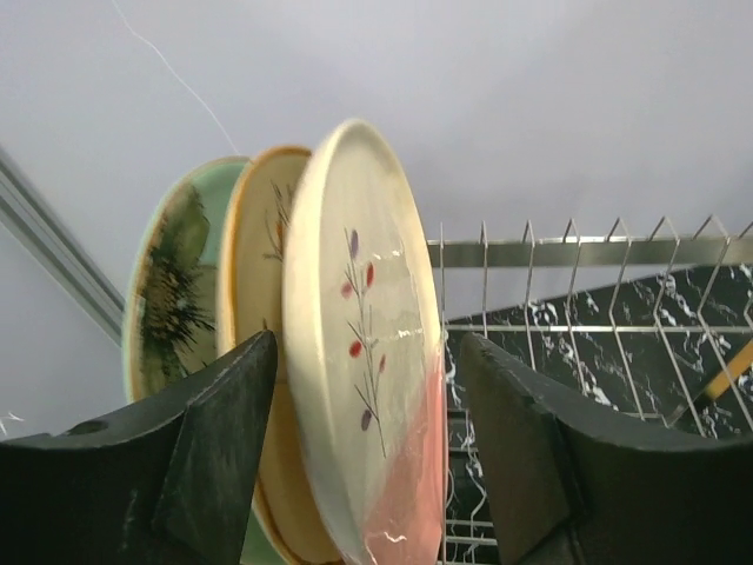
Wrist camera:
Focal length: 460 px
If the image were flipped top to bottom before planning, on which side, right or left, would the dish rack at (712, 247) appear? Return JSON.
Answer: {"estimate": "right"}
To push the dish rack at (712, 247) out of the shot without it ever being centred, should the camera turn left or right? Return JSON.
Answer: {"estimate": "left"}
